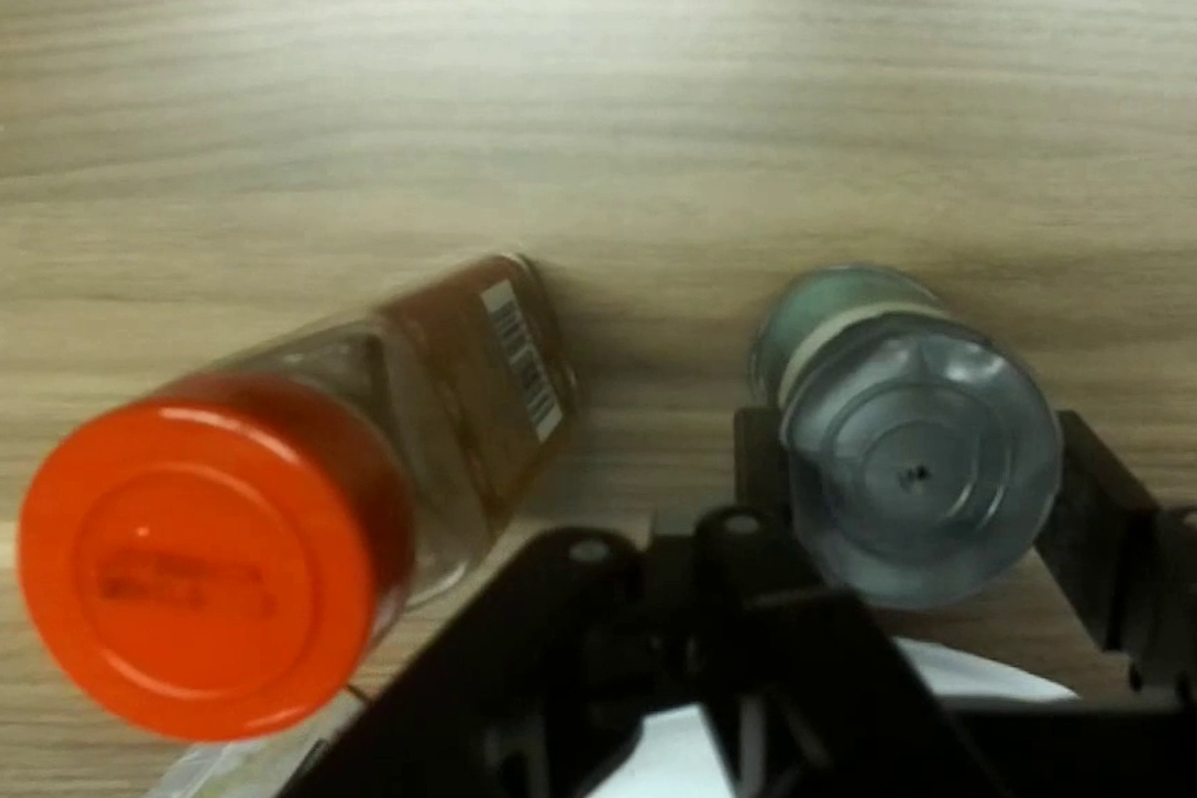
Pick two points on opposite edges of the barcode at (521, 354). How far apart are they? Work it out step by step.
Real size ≈ 3.0 cm
Edge pixels: (494, 286), (552, 429)
Size in pixels = √((552 - 494)² + (429 - 286)²) = 154 px
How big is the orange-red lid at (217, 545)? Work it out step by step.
Real size ≈ 4.3 cm
Edge pixels: (147, 397), (300, 718)
Size in pixels = √((300 - 147)² + (718 - 397)²) = 356 px
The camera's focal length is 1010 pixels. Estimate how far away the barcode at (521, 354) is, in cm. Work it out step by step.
Distance from the camera = focal length · real size / size in pixels = 1010 · 3.0 / 154 = 19.7 cm
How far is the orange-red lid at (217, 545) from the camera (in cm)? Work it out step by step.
Distance from the camera = focal length · real size / size in pixels = 1010 · 4.3 / 356 = 12.2 cm
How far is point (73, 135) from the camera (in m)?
0.220
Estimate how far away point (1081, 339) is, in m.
0.212
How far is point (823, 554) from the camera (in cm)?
15.3
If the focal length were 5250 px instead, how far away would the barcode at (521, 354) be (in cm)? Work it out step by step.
Distance from the camera = focal length · real size / size in pixels = 5250 · 3.0 / 154 = 102.3 cm
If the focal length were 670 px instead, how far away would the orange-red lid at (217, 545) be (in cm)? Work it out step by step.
Distance from the camera = focal length · real size / size in pixels = 670 · 4.3 / 356 = 8.1 cm
